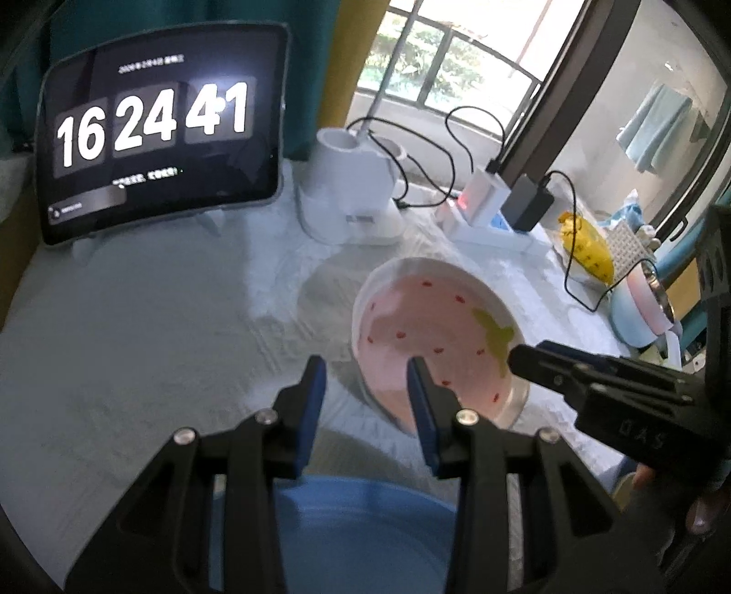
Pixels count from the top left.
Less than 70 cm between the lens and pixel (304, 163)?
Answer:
yes
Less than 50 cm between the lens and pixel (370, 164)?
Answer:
yes
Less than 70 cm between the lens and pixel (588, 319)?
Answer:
yes
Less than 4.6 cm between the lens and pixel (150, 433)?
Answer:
no
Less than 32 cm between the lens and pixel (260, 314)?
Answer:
yes
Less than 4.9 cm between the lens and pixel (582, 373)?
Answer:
no
